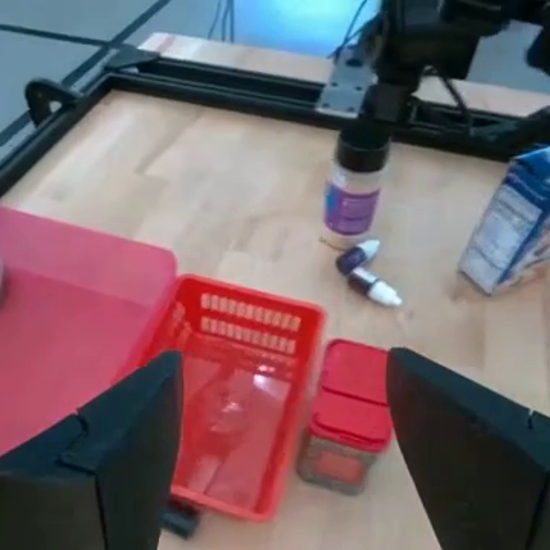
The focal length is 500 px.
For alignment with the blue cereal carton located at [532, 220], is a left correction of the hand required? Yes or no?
No

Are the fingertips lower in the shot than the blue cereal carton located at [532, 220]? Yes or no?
Yes.

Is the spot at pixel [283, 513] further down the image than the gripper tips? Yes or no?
Yes.

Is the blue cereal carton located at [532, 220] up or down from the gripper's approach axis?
Move down.

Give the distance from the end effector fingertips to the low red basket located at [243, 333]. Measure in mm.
approx 278 mm

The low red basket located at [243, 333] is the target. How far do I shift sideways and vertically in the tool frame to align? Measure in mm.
It's 5 mm left and 116 mm down in the gripper's frame.

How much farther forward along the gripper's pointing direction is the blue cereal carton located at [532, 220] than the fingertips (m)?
Roughly 0.260 m ahead of the tips.

